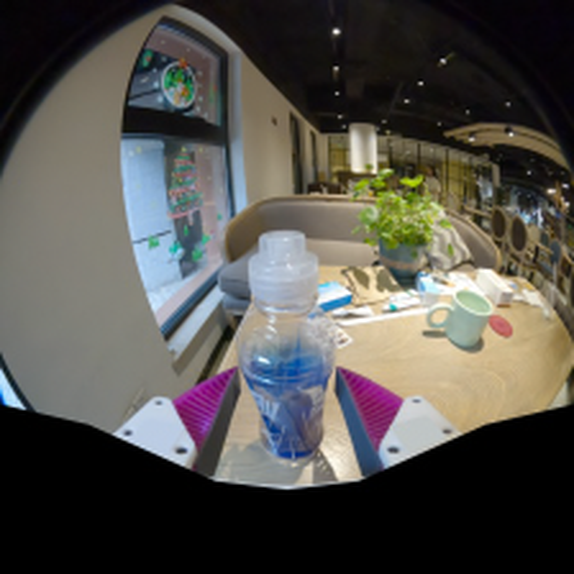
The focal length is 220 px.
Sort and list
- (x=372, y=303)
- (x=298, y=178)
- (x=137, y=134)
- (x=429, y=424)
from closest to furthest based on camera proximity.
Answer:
(x=429, y=424) → (x=372, y=303) → (x=137, y=134) → (x=298, y=178)

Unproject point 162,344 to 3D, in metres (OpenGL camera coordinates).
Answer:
(-0.515, -0.241, -0.791)

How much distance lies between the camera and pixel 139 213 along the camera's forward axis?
0.821 meters

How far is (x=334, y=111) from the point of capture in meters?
3.928

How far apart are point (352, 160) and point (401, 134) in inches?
73.82

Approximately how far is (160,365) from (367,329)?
31.37 inches

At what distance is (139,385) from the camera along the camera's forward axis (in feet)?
2.049

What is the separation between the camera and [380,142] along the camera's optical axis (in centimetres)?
479.9

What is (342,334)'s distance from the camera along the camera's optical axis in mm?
405

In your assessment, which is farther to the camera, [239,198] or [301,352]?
[239,198]

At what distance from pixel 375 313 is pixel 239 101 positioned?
1897mm

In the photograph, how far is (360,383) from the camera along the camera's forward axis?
0.393 feet

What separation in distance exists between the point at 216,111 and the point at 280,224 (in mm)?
1064

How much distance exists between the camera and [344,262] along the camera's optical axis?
120.4 centimetres

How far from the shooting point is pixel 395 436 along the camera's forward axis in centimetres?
6.7

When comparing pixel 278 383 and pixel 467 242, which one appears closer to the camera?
pixel 278 383

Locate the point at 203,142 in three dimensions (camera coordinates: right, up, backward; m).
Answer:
(-0.565, 0.957, -1.185)

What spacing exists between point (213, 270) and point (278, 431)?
1531mm

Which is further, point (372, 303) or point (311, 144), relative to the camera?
point (311, 144)

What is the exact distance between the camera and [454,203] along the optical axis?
291.3 centimetres

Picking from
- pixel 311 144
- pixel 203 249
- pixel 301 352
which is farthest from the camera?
pixel 311 144

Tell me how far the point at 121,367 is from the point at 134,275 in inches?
12.67

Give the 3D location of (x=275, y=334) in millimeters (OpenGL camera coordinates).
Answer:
(-7, -25, -112)
